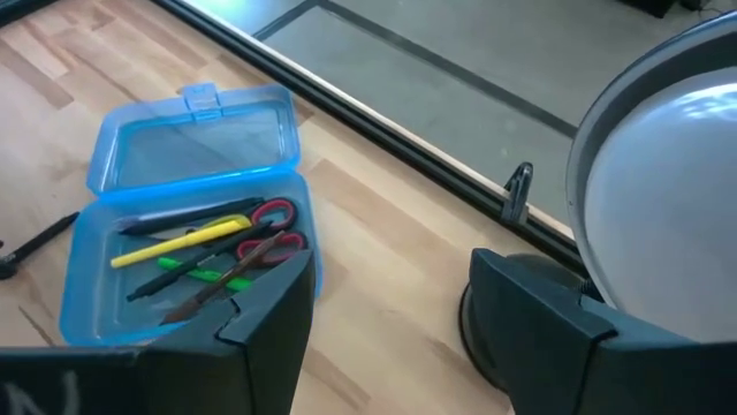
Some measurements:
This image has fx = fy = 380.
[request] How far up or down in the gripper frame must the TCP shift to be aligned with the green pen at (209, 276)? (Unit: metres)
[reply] down 0.132
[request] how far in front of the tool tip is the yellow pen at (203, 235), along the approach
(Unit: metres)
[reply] 0.235
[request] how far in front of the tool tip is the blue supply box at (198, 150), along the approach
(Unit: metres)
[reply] 0.335
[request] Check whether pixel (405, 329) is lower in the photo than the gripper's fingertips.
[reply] yes
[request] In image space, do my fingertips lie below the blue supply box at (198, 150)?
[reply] yes
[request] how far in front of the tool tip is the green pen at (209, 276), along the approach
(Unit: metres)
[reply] 0.214
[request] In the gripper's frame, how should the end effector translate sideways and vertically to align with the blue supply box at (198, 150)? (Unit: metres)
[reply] left 0.208, then down 0.037
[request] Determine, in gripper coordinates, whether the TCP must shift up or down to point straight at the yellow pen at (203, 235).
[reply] down
